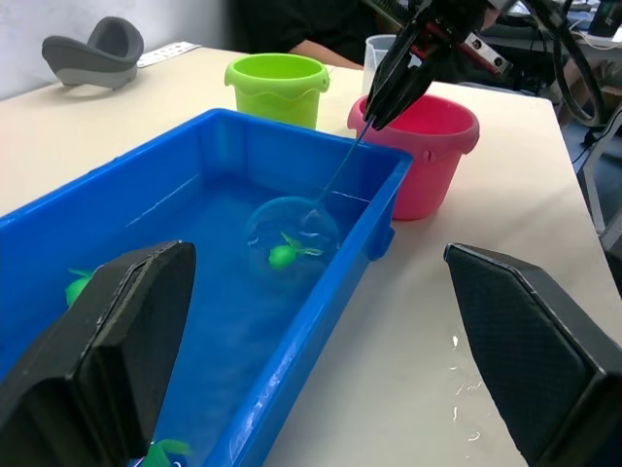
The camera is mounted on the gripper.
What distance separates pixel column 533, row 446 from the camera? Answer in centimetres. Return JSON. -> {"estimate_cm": 6.7}
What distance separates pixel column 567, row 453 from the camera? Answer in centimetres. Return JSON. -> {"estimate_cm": 6.2}
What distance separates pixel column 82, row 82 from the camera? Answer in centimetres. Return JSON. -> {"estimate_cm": 62.0}
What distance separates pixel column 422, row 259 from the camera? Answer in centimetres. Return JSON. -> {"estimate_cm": 33.3}
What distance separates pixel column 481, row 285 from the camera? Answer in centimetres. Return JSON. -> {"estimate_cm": 8.4}
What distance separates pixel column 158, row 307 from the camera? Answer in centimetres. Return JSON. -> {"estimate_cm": 7.2}
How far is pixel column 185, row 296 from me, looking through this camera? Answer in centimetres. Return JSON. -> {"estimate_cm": 9.1}
